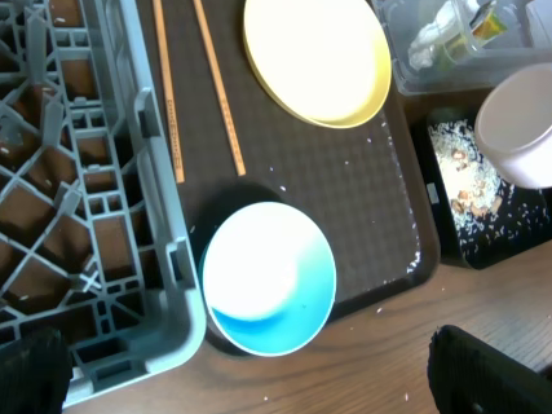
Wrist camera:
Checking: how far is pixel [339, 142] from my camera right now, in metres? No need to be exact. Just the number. 0.45
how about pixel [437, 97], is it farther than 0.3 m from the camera yes
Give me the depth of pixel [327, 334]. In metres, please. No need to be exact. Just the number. 0.41
